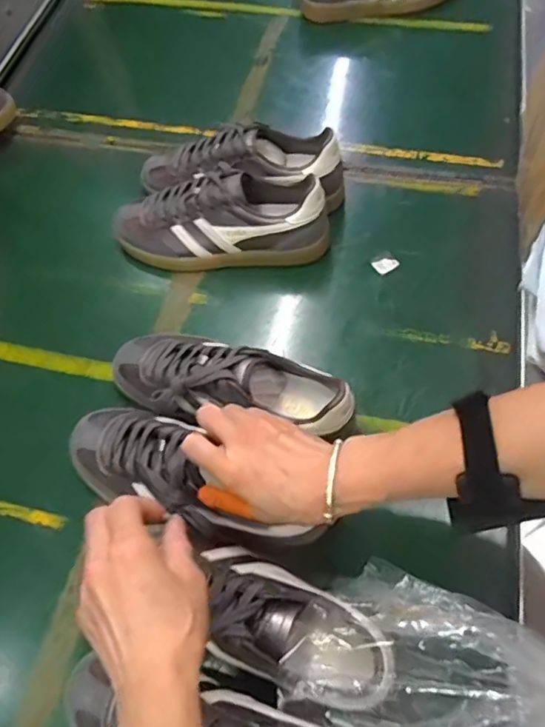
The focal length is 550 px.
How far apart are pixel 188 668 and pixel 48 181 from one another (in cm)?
77.7

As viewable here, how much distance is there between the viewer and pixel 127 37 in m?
1.03

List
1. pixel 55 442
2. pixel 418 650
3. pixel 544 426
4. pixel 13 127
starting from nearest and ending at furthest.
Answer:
1. pixel 544 426
2. pixel 418 650
3. pixel 13 127
4. pixel 55 442

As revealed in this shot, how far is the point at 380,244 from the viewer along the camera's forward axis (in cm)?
66.5

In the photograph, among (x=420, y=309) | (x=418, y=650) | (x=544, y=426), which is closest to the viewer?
(x=544, y=426)

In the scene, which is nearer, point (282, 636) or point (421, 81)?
point (282, 636)

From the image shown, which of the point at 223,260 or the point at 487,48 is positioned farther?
the point at 487,48

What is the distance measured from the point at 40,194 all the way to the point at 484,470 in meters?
0.80

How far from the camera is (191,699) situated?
28.6 centimetres

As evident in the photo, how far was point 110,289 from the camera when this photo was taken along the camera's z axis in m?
1.00

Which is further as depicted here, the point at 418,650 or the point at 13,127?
the point at 13,127

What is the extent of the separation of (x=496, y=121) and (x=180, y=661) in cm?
78.2

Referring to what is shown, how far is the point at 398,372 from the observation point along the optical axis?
58.0 centimetres

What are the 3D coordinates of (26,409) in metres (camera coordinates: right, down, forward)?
(-0.457, 0.086, 1.026)

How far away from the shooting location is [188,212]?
2.039 ft

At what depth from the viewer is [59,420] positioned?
105.7cm

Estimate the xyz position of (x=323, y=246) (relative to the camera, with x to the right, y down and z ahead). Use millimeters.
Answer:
(61, -140, 660)

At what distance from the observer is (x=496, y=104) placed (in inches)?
31.02

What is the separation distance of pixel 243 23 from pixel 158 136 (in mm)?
301

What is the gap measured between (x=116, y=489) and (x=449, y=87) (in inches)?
29.12

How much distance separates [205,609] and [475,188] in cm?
60.3

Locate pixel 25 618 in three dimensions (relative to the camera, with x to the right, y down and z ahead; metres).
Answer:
(-0.385, 0.397, 0.861)

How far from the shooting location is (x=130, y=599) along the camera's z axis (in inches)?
12.42
